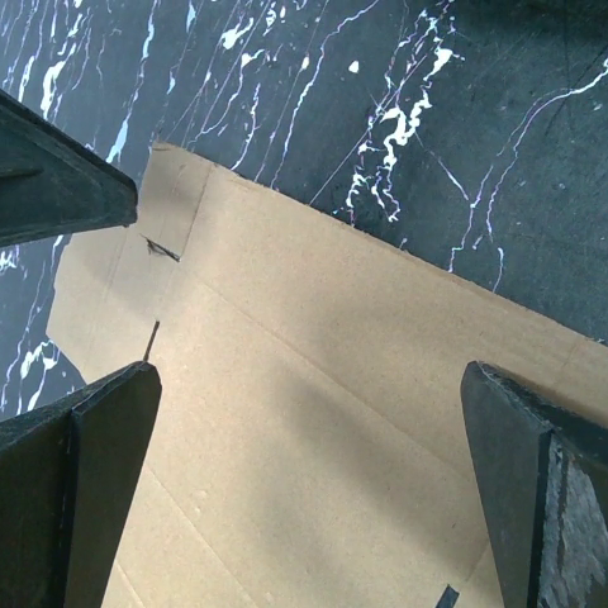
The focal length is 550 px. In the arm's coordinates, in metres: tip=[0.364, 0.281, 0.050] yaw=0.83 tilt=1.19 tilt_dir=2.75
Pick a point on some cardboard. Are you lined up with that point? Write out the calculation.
Cardboard: pixel (309, 336)
Going straight down, the gripper lands at: (381, 379)
Offset right in the picture: about -0.030 m
Offset up in the picture: about 0.017 m
Picture right, in the arm's axes = (cos(yaw), sin(yaw)) = (cos(0.83), sin(0.83)) = (0.675, 0.738)
Picture up, in the arm's axes = (-sin(yaw), cos(yaw)) = (-0.738, 0.675)
Move = offset right * picture right + offset up * picture up = -0.030 * (0.675, 0.738) + 0.017 * (-0.738, 0.675) = (-0.033, -0.011) m
Goal = tip + move = (0.364, 0.281) + (-0.033, -0.011) = (0.331, 0.270) m
Distance to move = sqrt((-0.033)^2 + (-0.011)^2) = 0.035 m
Lined up (within 0.02 m)? 0.035 >= 0.02, so no
